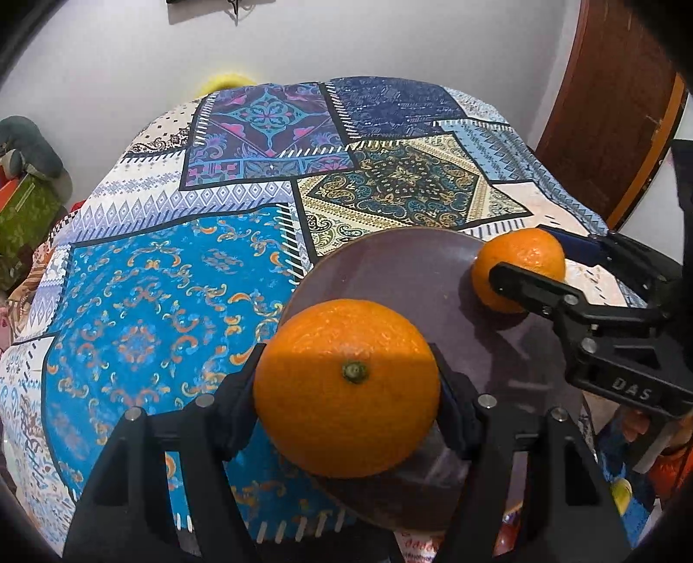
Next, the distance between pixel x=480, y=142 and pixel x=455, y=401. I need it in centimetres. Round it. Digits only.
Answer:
39
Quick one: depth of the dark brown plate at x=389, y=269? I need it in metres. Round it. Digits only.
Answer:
0.17
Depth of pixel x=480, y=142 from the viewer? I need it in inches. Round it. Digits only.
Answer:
13
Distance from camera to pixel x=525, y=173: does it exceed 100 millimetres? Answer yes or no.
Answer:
yes
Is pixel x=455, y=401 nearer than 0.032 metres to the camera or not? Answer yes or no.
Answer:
no
